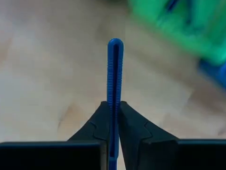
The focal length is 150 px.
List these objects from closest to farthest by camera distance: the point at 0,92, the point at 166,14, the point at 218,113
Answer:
the point at 0,92, the point at 166,14, the point at 218,113

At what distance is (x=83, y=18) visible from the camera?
17.4 cm

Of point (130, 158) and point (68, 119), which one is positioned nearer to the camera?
point (130, 158)

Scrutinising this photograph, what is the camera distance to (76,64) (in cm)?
18.0

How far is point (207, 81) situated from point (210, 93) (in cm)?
1.8

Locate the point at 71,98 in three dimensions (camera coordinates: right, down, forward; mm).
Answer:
(-50, 17, 184)

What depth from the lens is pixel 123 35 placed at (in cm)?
18.5

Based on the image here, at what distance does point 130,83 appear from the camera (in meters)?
0.195

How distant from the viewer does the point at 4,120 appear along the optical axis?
17.1cm

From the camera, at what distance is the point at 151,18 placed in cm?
18.5

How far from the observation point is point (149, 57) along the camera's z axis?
0.195 meters

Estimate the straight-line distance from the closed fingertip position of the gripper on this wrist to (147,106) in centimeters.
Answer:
10.4

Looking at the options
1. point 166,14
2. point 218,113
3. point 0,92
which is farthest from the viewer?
point 218,113

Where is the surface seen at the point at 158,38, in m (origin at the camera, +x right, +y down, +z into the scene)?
(0.057, -0.058, 0.194)

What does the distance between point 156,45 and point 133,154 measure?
15.6cm

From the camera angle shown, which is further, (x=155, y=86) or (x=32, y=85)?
(x=155, y=86)

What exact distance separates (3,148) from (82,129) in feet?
0.118

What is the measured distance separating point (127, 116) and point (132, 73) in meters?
0.118

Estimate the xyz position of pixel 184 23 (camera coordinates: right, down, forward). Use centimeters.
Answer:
(8.9, -7.6, 19.6)

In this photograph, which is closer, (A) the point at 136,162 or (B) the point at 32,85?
(A) the point at 136,162

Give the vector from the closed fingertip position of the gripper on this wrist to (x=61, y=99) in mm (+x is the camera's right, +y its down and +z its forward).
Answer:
(-66, -1, 72)

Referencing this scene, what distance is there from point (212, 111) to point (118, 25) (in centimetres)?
17.8

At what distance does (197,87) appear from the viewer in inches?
8.44

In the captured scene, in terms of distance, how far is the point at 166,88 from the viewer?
206 millimetres

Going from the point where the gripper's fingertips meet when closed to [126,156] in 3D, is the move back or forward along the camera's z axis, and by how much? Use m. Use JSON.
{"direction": "back", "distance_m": 0.029}

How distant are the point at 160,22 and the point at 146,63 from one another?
2.02 inches

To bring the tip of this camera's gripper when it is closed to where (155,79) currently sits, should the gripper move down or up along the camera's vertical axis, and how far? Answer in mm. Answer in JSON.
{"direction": "up", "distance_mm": 25}
